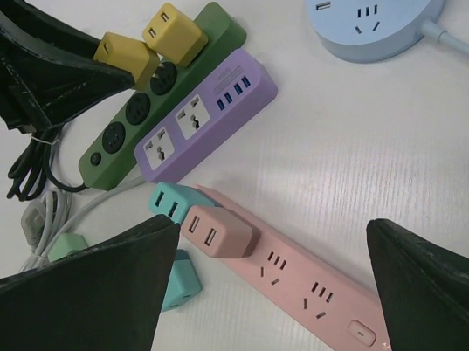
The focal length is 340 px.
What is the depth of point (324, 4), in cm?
28.0
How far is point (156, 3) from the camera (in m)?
0.430
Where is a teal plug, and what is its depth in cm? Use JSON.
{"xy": [170, 203], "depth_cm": 26.1}
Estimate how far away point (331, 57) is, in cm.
30.0
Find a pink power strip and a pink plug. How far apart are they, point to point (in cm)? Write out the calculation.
Pink power strip: pixel (323, 298), depth ≈ 23.9 cm
Pink plug: pixel (219, 232), depth ≈ 23.5 cm
Offset across the image ≈ 8.6 cm
Depth offset = 23.9 - 23.5 = 0.4 cm
Straight-line distance = √(offset across the image² + depth offset²) = √(8.6² + 0.4²) = 8.6 cm
